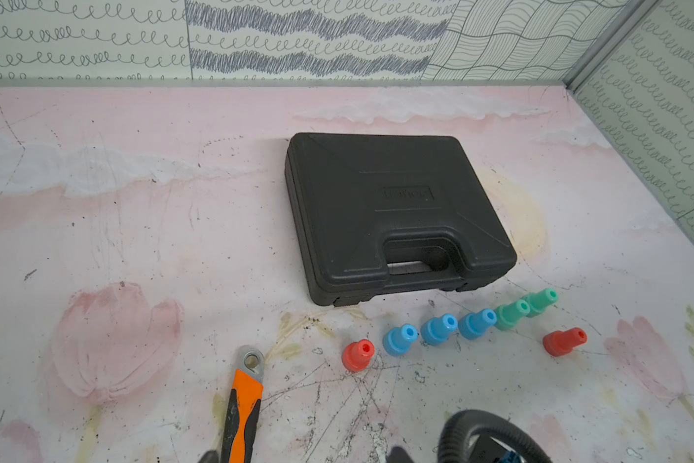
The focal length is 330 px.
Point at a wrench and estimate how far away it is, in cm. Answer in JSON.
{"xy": [243, 432], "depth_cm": 28.2}
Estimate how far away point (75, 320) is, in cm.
30.7
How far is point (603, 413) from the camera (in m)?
0.375
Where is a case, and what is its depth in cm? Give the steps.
Location: (396, 212)
Endpoints: (391, 135), (410, 291)
Size in pixels = √((410 - 391)² + (291 - 135)²) = 157 px
Actual size ≈ 18.4 cm
Depth = focal length × actual size / size in pixels = 330 × 18.4 / 157 = 38.7 cm
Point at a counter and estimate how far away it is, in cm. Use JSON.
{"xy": [94, 224], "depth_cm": 35.2}
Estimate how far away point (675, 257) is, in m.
0.523
